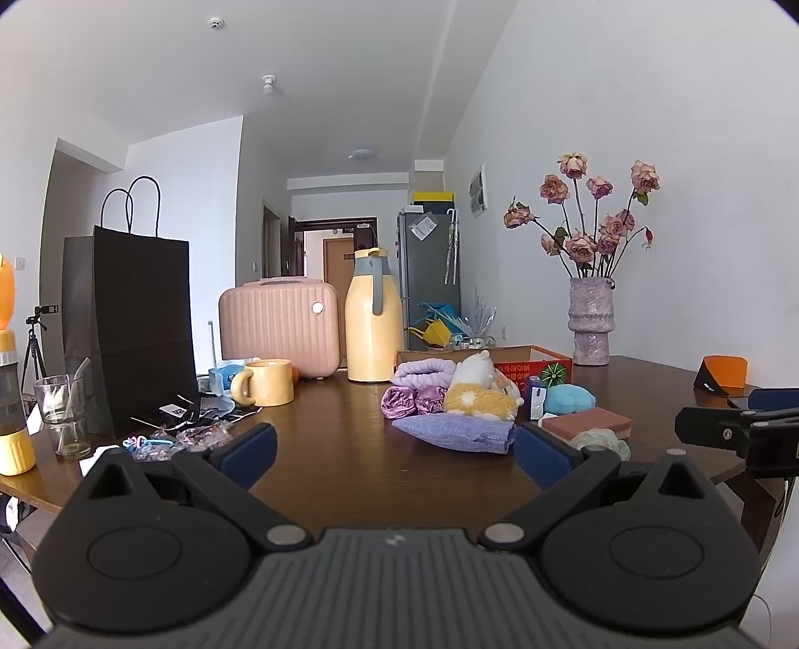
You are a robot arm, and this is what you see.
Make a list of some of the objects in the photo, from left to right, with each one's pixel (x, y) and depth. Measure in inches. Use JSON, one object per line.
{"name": "black paper bag", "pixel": [126, 306], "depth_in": 19.0}
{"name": "yellow mug", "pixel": [264, 382], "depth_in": 26.0}
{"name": "pink suitcase", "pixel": [295, 319], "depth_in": 34.5}
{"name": "yellow thermos jug", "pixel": [373, 318], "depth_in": 33.3}
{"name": "purple scrunchie", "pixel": [397, 402], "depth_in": 22.4}
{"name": "purple scrunchie", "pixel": [429, 400], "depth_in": 21.9}
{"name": "purple scrunchie", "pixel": [434, 372], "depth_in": 22.9}
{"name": "purple cloth pouch", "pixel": [446, 431], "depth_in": 16.7}
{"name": "plush toy", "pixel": [473, 391], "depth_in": 19.6}
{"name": "red cardboard box", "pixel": [503, 355], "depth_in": 33.7}
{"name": "brown rectangular box", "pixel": [566, 427], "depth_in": 15.5}
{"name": "flower vase", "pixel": [591, 310], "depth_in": 35.6}

